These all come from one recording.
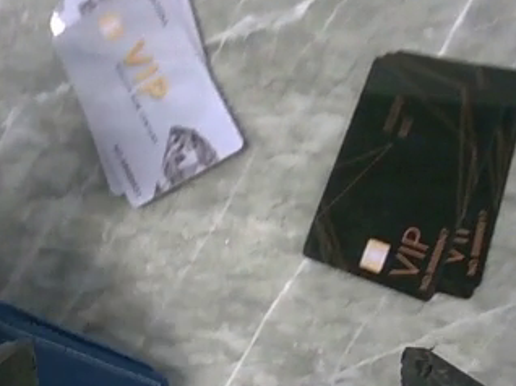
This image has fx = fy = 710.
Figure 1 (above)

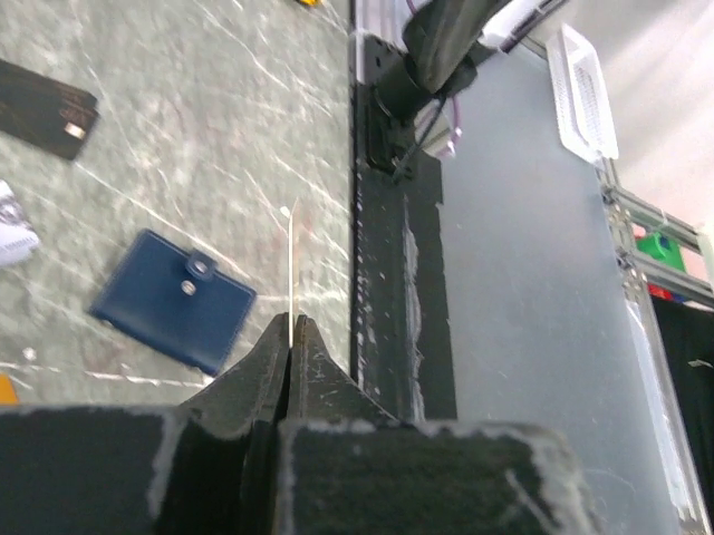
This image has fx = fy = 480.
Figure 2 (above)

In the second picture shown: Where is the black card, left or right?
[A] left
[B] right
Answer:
A
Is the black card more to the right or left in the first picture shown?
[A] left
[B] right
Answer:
B
